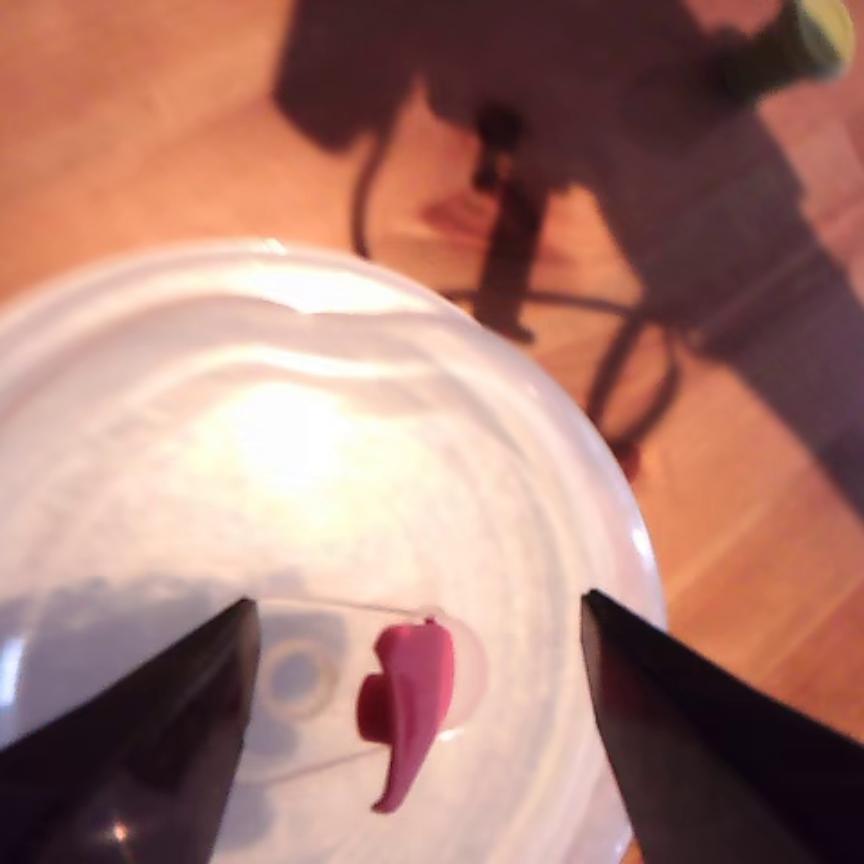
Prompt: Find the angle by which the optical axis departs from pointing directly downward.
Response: ~25°

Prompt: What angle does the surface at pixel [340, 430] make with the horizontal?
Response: ~6°

